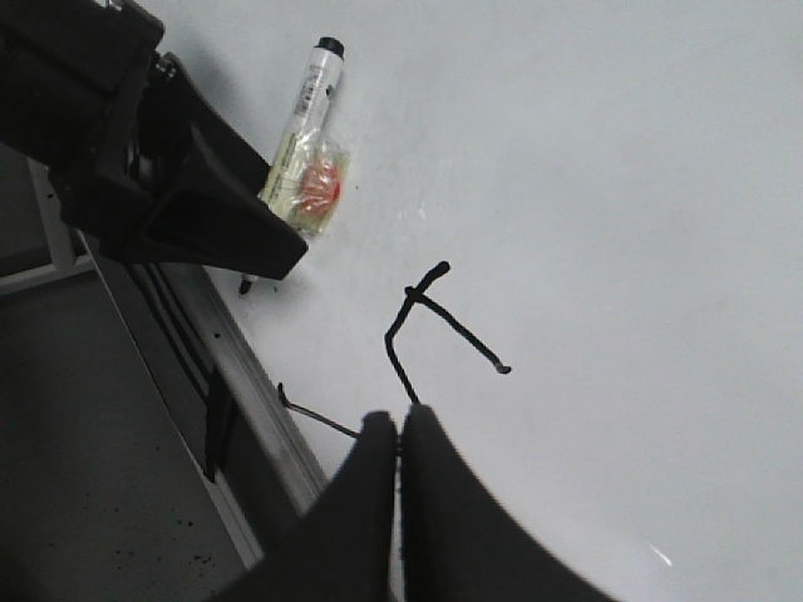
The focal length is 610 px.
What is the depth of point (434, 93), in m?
0.299
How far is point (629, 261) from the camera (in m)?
0.249
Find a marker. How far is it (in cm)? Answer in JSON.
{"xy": [321, 75], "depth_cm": 32.2}
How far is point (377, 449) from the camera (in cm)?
9.4
